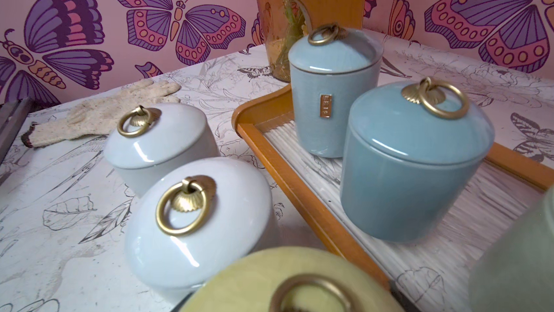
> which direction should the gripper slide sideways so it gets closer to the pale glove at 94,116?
left
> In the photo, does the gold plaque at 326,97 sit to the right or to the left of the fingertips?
right
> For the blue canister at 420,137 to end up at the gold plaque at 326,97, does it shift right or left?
left
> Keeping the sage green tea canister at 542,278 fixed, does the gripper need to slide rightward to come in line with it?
yes
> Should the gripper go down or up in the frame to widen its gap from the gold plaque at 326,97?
down
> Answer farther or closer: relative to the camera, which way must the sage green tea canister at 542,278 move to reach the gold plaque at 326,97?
farther
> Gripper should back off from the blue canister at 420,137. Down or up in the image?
down
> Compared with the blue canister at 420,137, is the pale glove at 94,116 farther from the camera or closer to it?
farther
